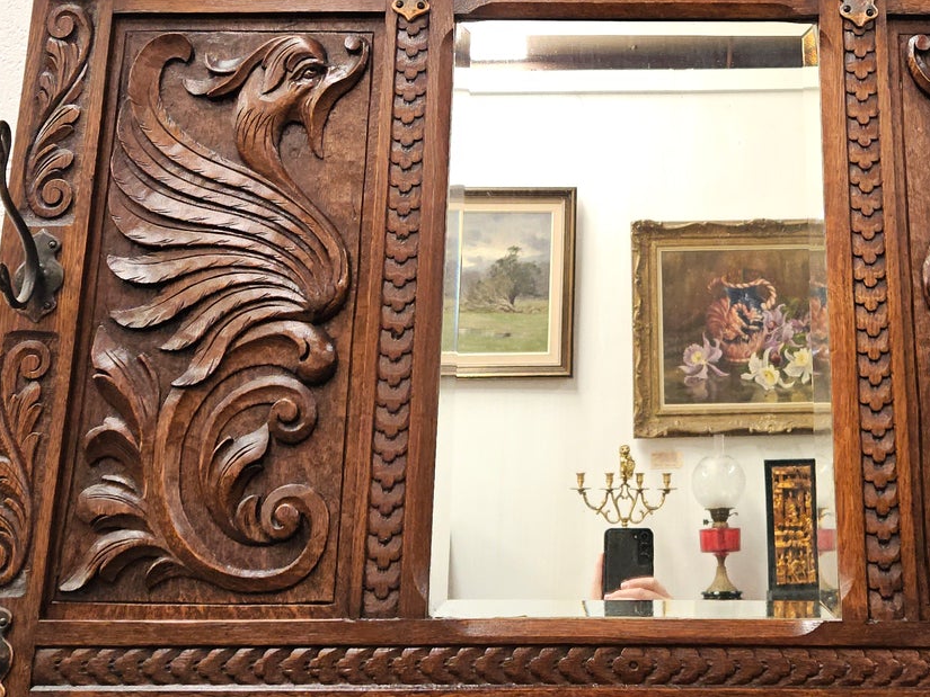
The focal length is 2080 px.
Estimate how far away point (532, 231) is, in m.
1.773
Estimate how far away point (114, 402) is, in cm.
173.5
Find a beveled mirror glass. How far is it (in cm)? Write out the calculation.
Pixel: (637, 328)
Edge pixels: (631, 611), (637, 26)
Size in pixels = sqrt((637 - 631)^2 + (611 - 26)^2) = 585 px
True size ≈ 49.4 cm
Depth = focal length * true size / size in pixels = 2080 * 49.4 / 585 = 175.6 cm
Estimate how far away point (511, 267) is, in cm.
176.6
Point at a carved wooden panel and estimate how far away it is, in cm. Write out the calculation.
Pixel: (218, 319)
Edge pixels: (184, 597), (257, 30)
Size in pixels = sqrt((257 - 184)^2 + (597 - 30)^2) = 572 px
True size ≈ 47.9 cm
Depth = focal length * true size / size in pixels = 2080 * 47.9 / 572 = 174.2 cm
